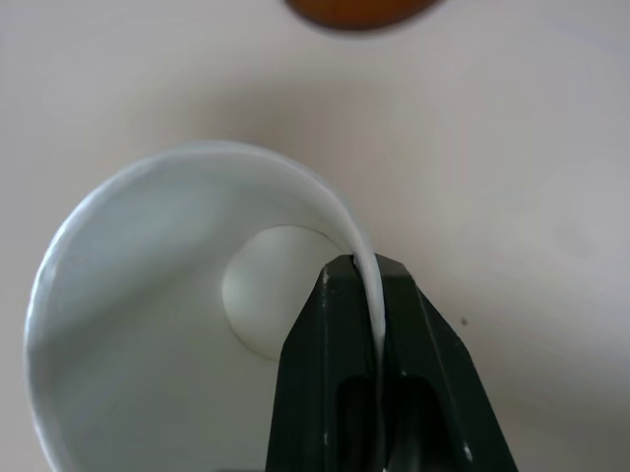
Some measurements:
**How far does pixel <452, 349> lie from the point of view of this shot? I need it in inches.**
~2.5 inches

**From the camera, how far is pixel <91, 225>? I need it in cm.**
~7.8 centimeters

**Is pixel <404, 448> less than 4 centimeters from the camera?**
no

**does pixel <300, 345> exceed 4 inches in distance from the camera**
no

